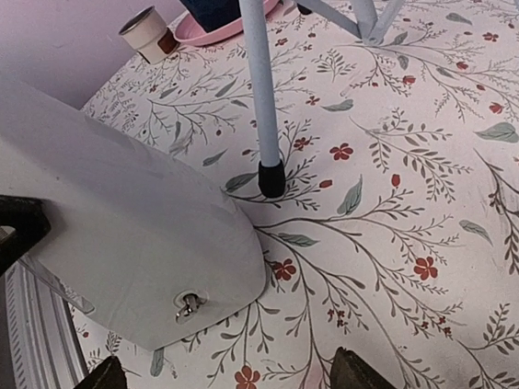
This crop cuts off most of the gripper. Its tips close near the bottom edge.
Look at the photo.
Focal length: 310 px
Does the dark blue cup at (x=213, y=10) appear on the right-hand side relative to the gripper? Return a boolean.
false
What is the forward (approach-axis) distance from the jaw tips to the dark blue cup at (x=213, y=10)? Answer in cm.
40.3cm
